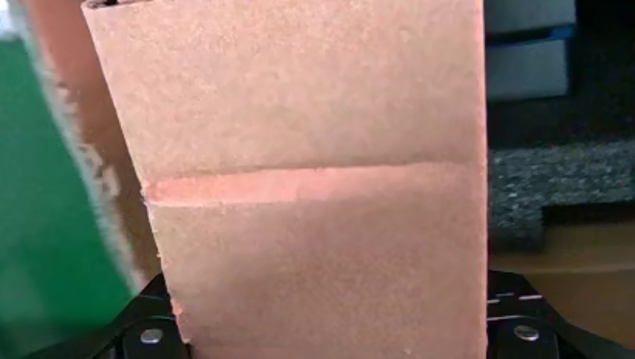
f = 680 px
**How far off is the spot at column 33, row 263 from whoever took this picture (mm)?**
~1664 millimetres

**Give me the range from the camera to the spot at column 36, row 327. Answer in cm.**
~178.9 centimetres

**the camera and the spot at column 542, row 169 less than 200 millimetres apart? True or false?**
false

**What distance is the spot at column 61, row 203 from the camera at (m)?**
~1.539 metres

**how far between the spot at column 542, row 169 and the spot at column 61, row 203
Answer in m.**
~1.336 metres

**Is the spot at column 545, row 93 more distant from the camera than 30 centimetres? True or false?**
true

